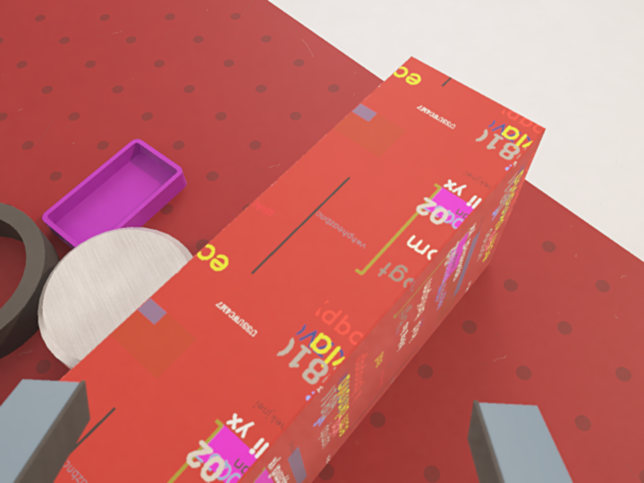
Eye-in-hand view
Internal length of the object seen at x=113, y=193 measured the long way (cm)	7.4
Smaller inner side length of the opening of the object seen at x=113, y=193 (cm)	3.9
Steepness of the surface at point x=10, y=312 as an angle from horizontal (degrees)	1
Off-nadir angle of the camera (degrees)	31
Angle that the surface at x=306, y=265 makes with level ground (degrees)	0
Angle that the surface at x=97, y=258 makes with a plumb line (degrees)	90
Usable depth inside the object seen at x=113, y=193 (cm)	1.0
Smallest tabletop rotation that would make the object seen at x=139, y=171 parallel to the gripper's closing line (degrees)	54
